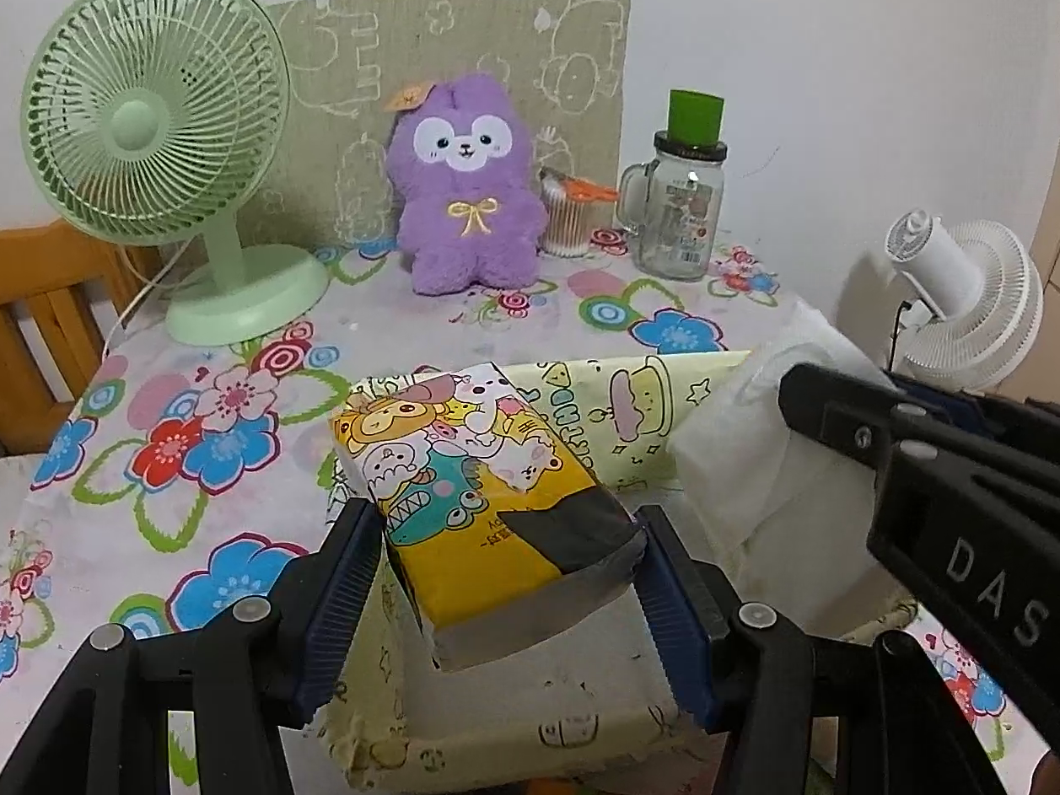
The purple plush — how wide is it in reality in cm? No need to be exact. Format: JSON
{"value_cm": 12}
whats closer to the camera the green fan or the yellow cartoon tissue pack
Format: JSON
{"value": "yellow cartoon tissue pack"}
